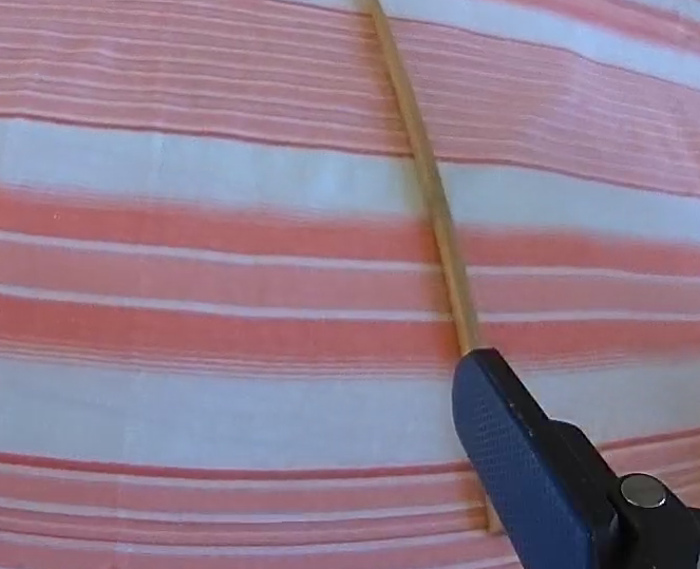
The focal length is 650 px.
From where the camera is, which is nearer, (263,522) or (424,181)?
(263,522)

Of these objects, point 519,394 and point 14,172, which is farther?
point 14,172

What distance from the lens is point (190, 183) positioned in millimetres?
189

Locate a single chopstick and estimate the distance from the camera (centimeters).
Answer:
(418, 155), 22.2 centimeters

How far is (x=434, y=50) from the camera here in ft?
0.859

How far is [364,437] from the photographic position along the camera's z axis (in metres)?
0.167

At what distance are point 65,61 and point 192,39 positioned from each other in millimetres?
48

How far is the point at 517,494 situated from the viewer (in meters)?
0.093

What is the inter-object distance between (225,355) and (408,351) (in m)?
0.052

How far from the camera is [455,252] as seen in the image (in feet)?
0.670

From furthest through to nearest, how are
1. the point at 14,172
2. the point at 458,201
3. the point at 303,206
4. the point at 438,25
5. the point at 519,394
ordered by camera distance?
the point at 438,25 → the point at 458,201 → the point at 303,206 → the point at 14,172 → the point at 519,394

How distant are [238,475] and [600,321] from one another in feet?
0.433

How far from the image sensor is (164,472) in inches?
5.73

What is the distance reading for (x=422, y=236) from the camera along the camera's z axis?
0.207 meters

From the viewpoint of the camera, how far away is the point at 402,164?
0.727 ft

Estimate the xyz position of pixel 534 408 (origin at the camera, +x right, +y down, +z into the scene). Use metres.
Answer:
(0.030, 0.020, 0.100)

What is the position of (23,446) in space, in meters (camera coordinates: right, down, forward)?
(-0.074, 0.040, 0.136)
